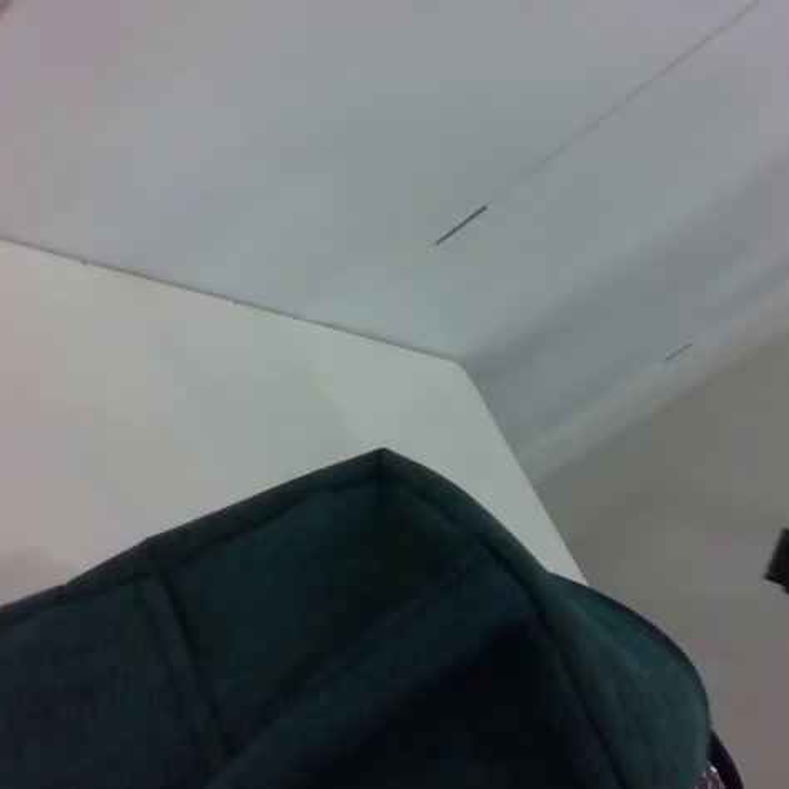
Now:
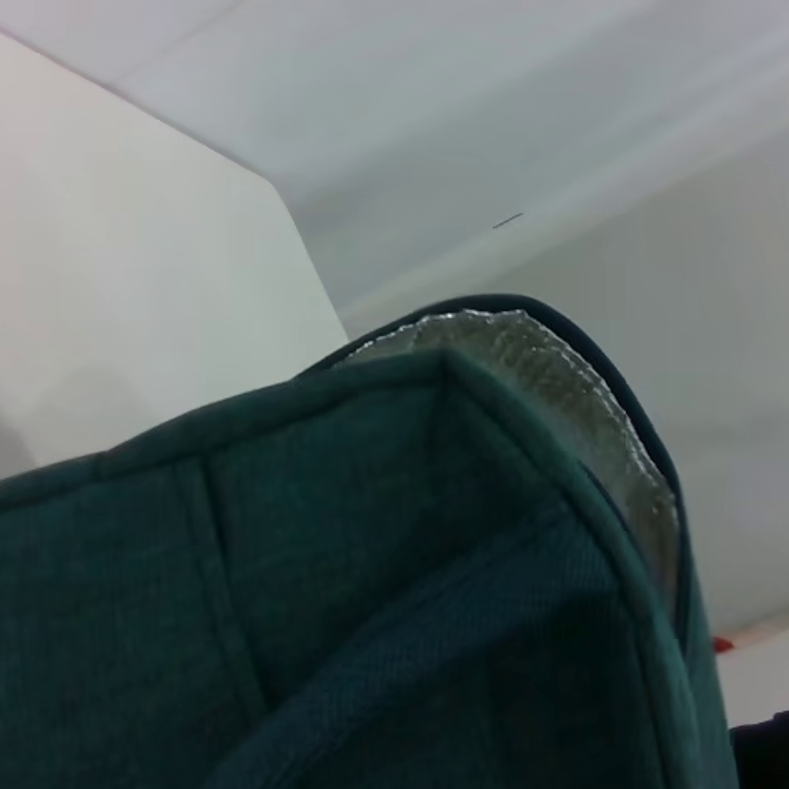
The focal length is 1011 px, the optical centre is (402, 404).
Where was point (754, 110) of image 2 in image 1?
out of view
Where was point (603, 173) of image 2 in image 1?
[759, 304]
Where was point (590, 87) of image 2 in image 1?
[726, 245]
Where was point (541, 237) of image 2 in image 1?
[709, 362]
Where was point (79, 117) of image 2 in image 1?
[308, 354]
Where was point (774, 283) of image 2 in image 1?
out of view
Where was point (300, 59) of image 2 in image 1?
[468, 277]
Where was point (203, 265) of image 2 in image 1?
[404, 448]
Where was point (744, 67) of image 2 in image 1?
out of view
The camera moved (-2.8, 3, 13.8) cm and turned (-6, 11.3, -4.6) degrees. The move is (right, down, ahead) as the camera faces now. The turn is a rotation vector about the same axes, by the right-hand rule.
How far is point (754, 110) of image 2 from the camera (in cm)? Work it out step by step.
Same point in image 1: out of view, so can't triangulate
Depth ≈ 113.3 cm
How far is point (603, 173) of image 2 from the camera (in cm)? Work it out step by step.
Same point in image 1: (759, 304)
Lens distortion: small
Without the rotation = (759, 304) rotated by (6, -11.3, 4.6) degrees = (561, 223)
Parallax in y = 223 − 173 = 50 px
Pixels from centre = 223 − 404 = -181 px
Depth = (focal length × move down − pixels from centre × move ahead) / parallax = (1011 × 3 − (-181) × 13.8) / 50 = (3033 − (-2497.8)) / 50 = 5530.8 / 50 = 110.6 cm
